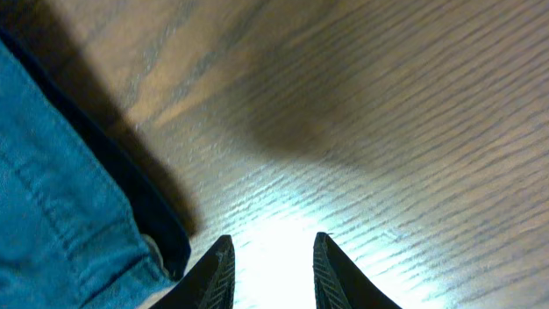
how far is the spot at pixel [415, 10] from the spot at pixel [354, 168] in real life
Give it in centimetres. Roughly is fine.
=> 7
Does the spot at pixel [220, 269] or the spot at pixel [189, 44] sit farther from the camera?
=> spot at pixel [189, 44]
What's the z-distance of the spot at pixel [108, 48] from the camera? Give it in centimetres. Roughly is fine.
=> 14
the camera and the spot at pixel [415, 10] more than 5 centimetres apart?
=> yes
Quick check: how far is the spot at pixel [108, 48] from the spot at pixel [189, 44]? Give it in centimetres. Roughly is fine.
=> 4
